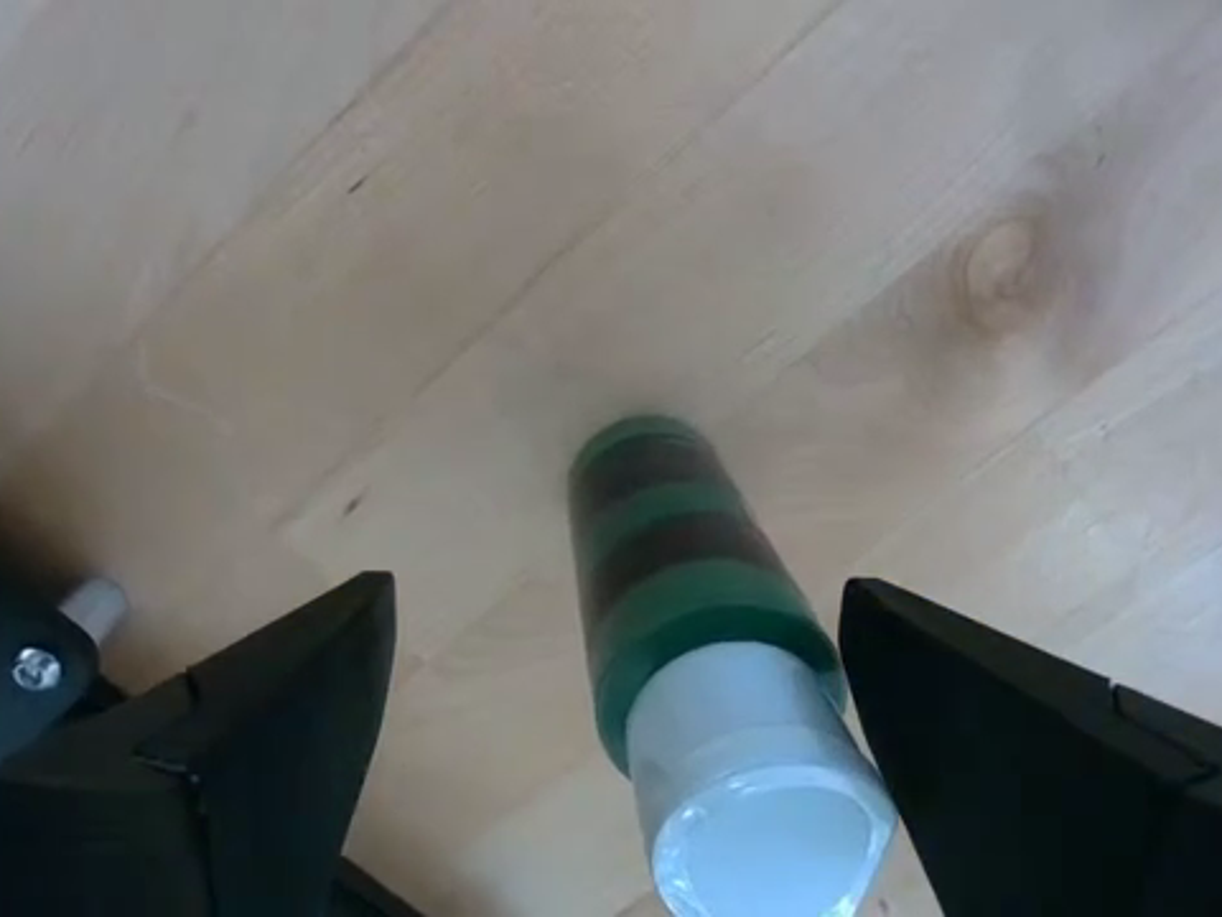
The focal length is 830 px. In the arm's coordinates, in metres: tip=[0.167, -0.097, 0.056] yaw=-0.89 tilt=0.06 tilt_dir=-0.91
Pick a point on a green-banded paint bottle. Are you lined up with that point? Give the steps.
Green-banded paint bottle: at (688, 587)
Where the gripper would land: (612, 598)
Gap right in the picture ≈ 0.010 m
Gap up in the picture ≈ 0.003 m
Picture right, in the arm's axes = (cos(yaw), sin(yaw)) = (cos(-0.89), sin(-0.89)) = (0.629, -0.777)
Picture up, in the arm's axes = (-sin(yaw), cos(yaw)) = (0.777, 0.629)
Move = gap right · picture right + gap up · picture up = 0.010 · (0.629, -0.777) + 0.003 · (0.777, 0.629) = (0.009, -0.006) m
Goal = tip + move = (0.167, -0.097) + (0.009, -0.006) = (0.176, -0.103) m
Length of the move = √(0.009² + (-0.006)²) = 0.011 m
Lined up (within 0.02 m)? 0.011 < 0.02, so yes
